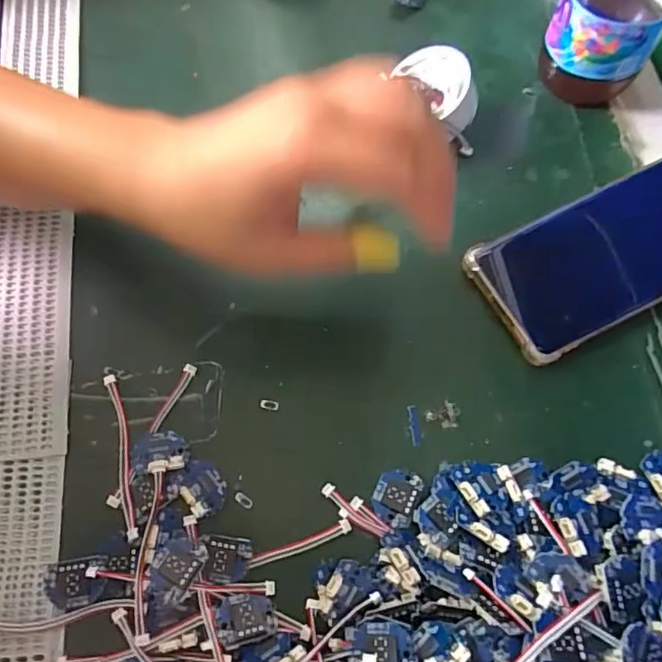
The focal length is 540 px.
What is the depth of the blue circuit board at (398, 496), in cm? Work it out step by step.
Edge pixels: (417, 474), (389, 528)
Real size ≈ 3.1 cm
Apparent size = √((417 − 389)² + (528 − 474)²) = 61 px
Distance = focal length × real size / apparent size = 540 × 3.1 / 61 = 27.4 cm
